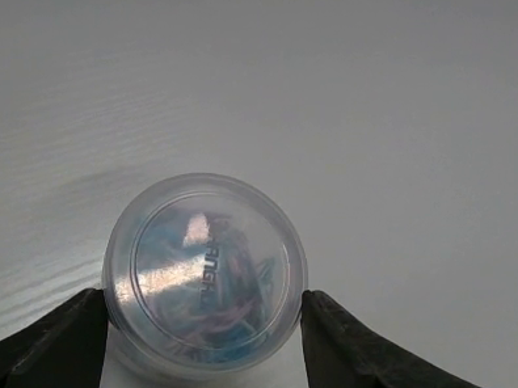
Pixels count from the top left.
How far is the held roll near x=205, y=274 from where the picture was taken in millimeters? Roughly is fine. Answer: Maybe 140 mm.
